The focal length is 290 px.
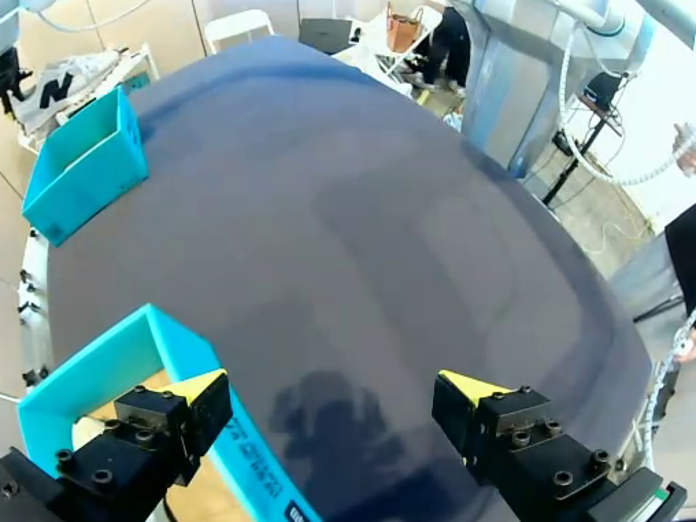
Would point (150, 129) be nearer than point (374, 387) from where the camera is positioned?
No

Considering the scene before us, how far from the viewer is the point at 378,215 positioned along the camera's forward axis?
461 millimetres

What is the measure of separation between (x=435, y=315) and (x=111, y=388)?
46.4cm

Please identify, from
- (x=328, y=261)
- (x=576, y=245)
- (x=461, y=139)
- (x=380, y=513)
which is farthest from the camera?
(x=461, y=139)

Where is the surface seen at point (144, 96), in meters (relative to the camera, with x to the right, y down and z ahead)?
(-0.713, -0.594, 0.717)

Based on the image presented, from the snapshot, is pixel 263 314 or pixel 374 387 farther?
pixel 263 314

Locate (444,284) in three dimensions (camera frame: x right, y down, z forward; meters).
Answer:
(0.141, 0.034, 0.406)

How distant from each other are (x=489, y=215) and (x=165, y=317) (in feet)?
1.685

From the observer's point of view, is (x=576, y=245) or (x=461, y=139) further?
(x=461, y=139)

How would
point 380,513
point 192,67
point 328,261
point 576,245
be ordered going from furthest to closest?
point 192,67
point 576,245
point 328,261
point 380,513

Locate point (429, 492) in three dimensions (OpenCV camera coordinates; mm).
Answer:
(106, 287, 266)

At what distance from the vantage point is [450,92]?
7.276ft

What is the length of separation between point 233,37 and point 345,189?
229.8 centimetres

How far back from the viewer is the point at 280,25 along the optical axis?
1.740 metres

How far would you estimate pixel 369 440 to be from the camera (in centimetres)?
30.2

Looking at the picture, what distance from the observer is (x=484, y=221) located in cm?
46.6

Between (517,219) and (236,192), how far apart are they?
0.516 m

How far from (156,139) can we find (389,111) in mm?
586

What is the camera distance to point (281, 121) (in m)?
0.587

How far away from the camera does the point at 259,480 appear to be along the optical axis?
0.202 m

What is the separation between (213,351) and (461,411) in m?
0.345

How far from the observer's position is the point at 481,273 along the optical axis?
16.41 inches

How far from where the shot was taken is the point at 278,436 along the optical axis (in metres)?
0.299
